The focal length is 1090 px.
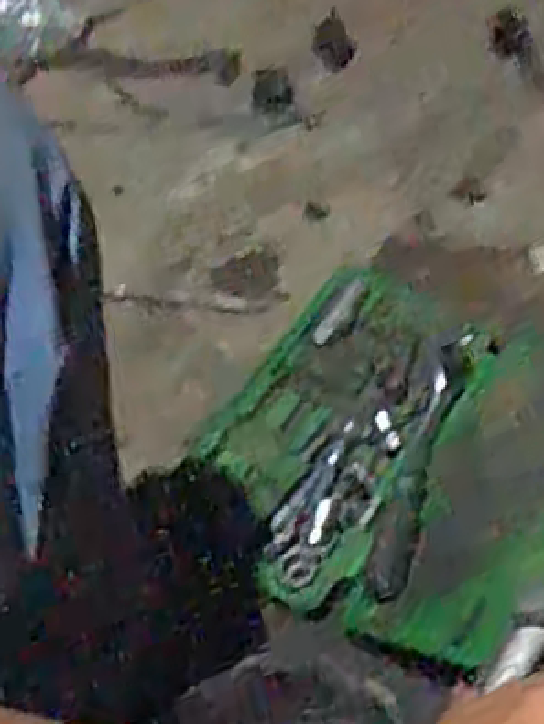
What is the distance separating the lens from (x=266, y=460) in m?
0.796

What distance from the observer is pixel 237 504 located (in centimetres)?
78.1

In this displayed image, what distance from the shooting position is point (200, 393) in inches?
34.39

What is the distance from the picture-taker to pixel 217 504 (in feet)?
2.567

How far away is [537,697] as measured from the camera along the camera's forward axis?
421 millimetres

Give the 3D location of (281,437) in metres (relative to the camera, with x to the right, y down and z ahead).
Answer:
(0.007, 0.054, 0.801)

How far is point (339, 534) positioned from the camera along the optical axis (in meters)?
0.764

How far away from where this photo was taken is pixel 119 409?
870 mm

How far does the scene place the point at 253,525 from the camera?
774 millimetres

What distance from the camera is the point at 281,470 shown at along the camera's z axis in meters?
0.787
